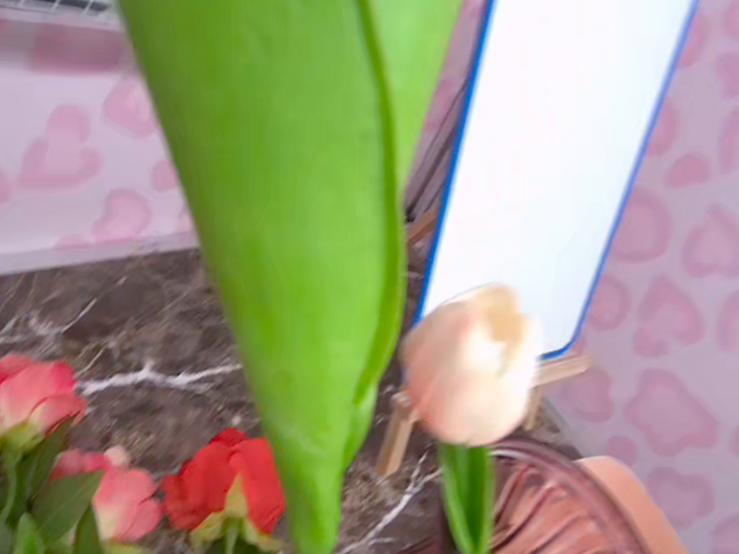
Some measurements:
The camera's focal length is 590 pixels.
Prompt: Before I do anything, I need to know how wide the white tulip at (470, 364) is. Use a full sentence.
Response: The width of the white tulip at (470, 364) is 3.5 cm.

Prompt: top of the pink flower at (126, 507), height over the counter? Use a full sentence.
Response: Measured up from the counter, the highest point of the pink flower at (126, 507) is at 4.9 cm.

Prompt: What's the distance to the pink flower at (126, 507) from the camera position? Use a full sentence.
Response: Along the camera's viewing axis, the pink flower at (126, 507) is 35.6 cm out.

